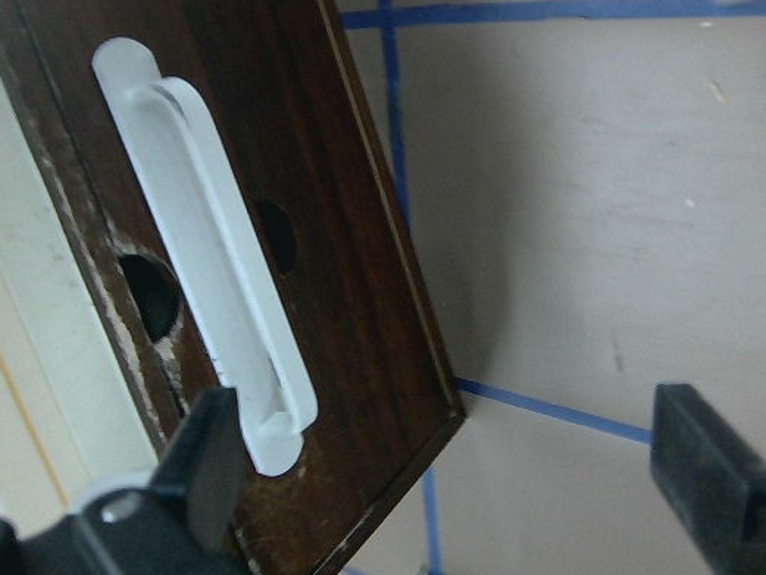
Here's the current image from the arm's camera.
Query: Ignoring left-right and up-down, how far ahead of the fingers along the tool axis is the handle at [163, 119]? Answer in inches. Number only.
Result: 5.2
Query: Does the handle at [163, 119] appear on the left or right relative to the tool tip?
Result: left
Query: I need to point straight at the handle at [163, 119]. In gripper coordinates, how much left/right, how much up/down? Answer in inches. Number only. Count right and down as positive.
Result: -4.3, -2.1
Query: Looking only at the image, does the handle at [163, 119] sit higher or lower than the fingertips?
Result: higher
